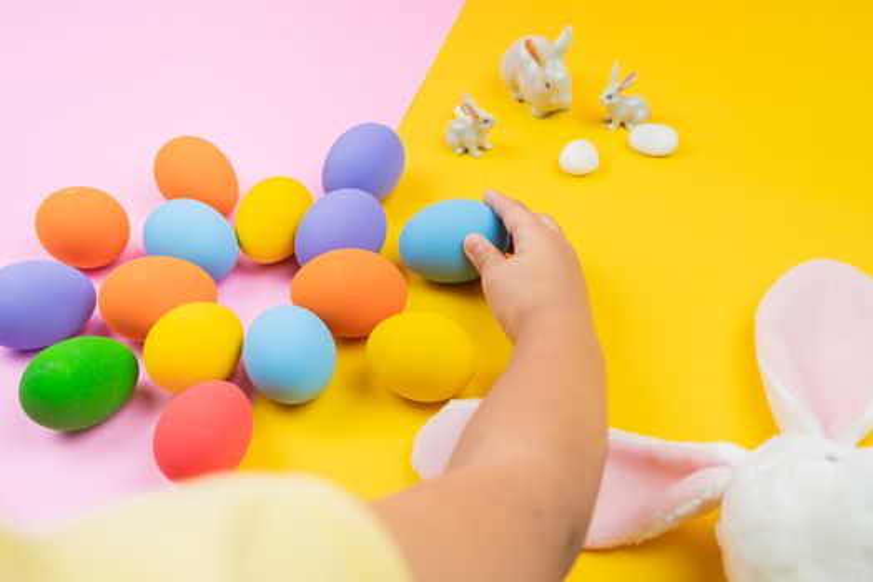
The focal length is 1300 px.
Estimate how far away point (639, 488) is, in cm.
57.9
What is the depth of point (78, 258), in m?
0.696
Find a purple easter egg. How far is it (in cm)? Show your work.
Location: (341, 225)
Edge pixels: (295, 240), (383, 210)
Size in pixels = √((383 − 295)² + (240 − 210)²) = 93 px
Real size ≈ 4.9 cm
Distance = focal length × real size ÷ size in pixels = 1300 × 4.9 ÷ 93 = 68.5 cm
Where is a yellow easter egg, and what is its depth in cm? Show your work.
Location: (421, 356)
Edge pixels: (368, 343), (473, 369)
Size in pixels = √((473 − 368)² + (369 − 343)²) = 108 px
Real size ≈ 5.1 cm
Distance = focal length × real size ÷ size in pixels = 1300 × 5.1 ÷ 108 = 61.4 cm
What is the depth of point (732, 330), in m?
0.660
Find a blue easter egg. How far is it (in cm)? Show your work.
Location: (448, 238)
Edge pixels: (403, 260), (498, 218)
Size in pixels = √((498 − 403)² + (260 − 218)²) = 104 px
Real size ≈ 5.3 cm
Distance = focal length × real size ÷ size in pixels = 1300 × 5.3 ÷ 104 = 66.2 cm
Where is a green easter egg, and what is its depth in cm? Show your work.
Location: (78, 383)
Edge pixels: (22, 404), (135, 361)
Size in pixels = √((135 − 22)² + (404 − 361)²) = 121 px
Real size ≈ 5.7 cm
Distance = focal length × real size ÷ size in pixels = 1300 × 5.7 ÷ 121 = 61.2 cm
